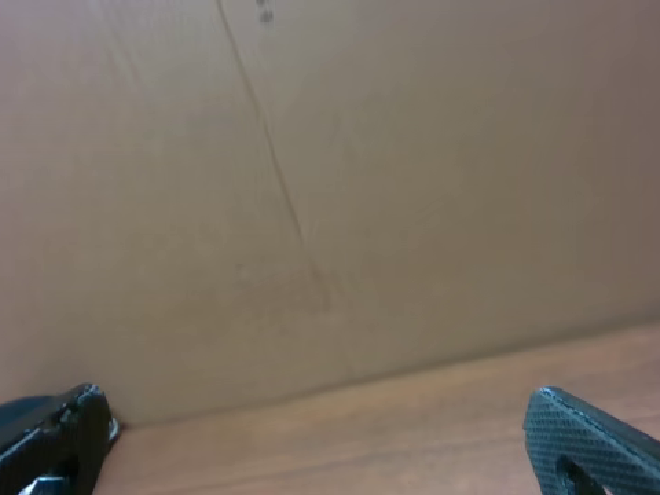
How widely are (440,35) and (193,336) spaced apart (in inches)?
21.39

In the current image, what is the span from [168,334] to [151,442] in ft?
0.62

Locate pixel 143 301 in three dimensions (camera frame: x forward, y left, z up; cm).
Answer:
(67.3, 28.5, -8.3)

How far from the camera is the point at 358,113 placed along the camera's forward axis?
55.5cm

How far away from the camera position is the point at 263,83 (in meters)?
0.55

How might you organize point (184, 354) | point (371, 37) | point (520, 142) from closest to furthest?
point (371, 37)
point (520, 142)
point (184, 354)

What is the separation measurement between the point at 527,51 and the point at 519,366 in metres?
0.41

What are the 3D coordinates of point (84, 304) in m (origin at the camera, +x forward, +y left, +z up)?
(0.683, 0.384, -0.089)

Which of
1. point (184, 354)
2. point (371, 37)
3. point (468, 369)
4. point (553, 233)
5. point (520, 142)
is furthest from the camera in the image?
point (184, 354)

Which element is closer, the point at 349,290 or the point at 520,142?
the point at 520,142

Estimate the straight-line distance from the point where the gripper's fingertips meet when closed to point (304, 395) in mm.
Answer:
659

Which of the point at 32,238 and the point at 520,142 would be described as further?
the point at 32,238

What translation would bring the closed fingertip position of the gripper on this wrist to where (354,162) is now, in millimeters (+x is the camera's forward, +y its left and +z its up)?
(483, -34, 144)

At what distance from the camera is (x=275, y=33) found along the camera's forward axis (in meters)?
0.52

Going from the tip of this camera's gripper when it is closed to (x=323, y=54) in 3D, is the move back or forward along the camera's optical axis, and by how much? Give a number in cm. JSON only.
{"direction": "forward", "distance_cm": 43.6}

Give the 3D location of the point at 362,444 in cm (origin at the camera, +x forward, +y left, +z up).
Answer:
(56.9, -4.1, -25.2)

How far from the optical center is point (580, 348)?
622 millimetres

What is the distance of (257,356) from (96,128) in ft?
1.31

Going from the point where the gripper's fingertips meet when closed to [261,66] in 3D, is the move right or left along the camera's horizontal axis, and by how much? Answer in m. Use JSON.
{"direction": "left", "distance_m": 0.080}

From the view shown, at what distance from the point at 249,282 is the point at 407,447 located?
305 mm

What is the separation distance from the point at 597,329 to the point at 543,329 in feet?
0.25

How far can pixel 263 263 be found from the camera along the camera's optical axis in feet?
2.09

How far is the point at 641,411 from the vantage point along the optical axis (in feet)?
1.60

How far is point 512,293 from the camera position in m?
0.64

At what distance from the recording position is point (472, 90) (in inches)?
21.25

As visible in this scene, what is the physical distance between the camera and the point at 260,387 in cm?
72.0

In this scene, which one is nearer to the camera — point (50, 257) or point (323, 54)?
point (323, 54)
